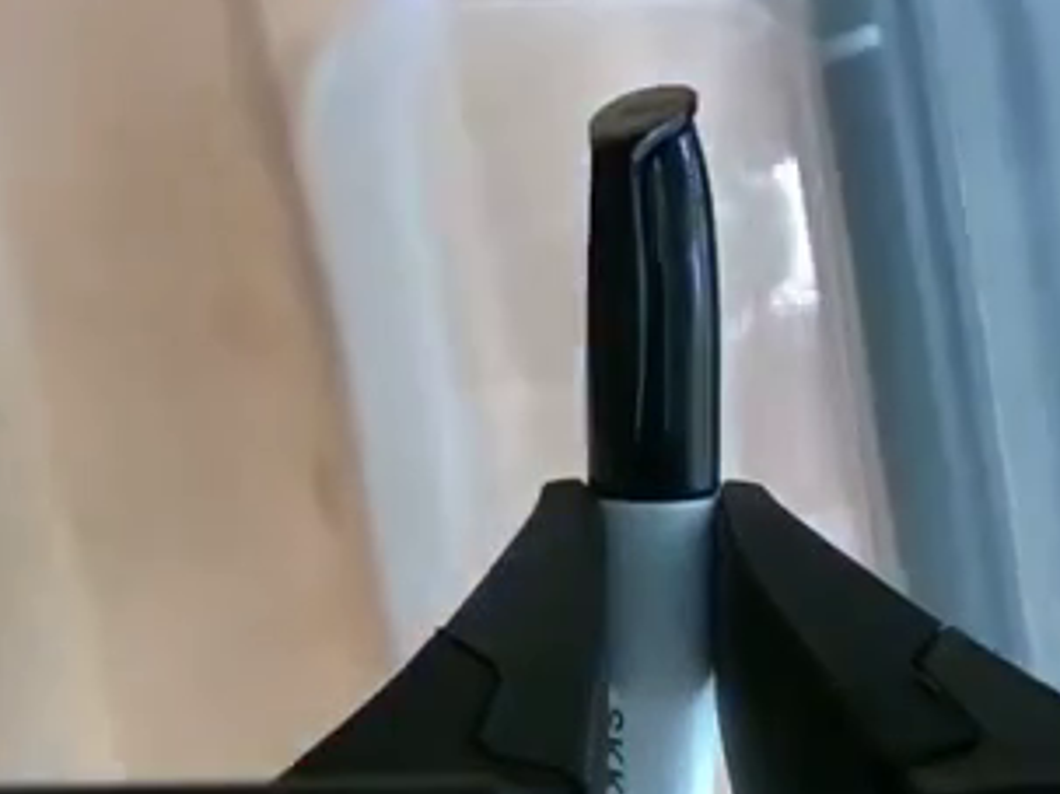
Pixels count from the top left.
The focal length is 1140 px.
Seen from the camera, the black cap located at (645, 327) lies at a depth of 9.9 cm.
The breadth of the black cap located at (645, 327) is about 1.1 cm.
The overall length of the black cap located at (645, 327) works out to 3.7 cm.
